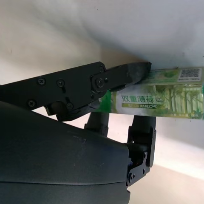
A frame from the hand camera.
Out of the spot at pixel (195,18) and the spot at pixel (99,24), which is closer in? The spot at pixel (195,18).
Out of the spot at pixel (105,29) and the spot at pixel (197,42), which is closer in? The spot at pixel (197,42).
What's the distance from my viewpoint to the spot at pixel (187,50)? Approx. 0.119 m.
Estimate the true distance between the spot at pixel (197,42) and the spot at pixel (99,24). Approx. 0.074 m.
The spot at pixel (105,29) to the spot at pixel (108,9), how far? Approx. 0.017 m.
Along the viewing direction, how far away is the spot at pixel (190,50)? Approx. 0.118 m.
